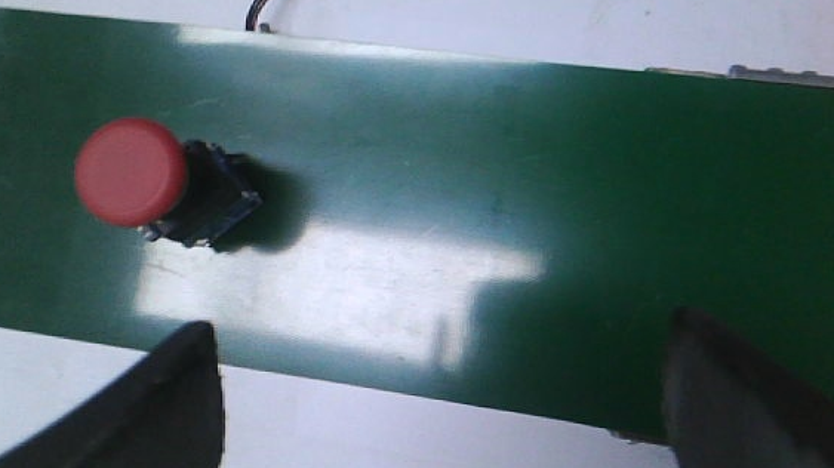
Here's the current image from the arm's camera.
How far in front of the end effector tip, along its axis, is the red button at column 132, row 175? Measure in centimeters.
12.2 centimeters.
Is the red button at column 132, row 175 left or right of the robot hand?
Left.
